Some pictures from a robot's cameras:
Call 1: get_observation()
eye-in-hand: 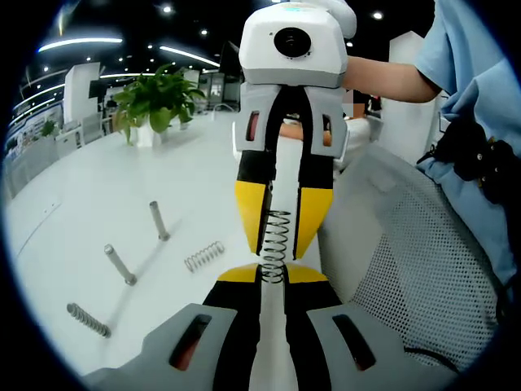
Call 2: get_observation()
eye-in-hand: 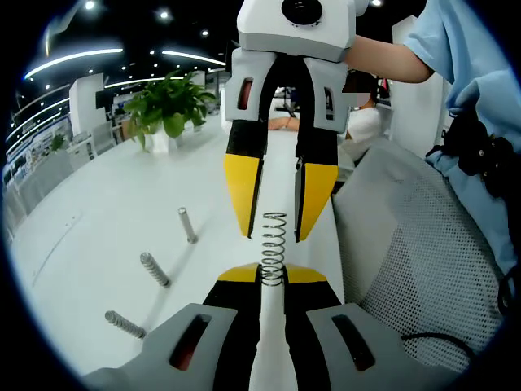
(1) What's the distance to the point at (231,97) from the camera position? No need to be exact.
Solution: approx. 10 centimetres
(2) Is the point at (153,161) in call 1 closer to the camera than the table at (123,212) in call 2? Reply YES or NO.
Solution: NO
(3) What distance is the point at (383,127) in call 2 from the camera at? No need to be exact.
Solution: approx. 79 centimetres
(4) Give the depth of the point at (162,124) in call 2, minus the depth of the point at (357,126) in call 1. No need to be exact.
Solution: -33 centimetres
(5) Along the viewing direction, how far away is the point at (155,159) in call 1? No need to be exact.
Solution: approx. 43 centimetres
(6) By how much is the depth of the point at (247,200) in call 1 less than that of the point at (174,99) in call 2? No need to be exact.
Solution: 33 centimetres
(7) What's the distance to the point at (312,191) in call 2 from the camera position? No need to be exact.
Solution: approx. 10 centimetres
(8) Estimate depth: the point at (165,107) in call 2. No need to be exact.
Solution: approx. 44 centimetres
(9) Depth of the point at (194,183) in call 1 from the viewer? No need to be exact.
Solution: approx. 34 centimetres
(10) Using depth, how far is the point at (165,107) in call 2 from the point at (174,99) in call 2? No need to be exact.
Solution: approx. 4 centimetres
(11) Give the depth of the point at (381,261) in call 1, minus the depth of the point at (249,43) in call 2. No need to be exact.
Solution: 7 centimetres
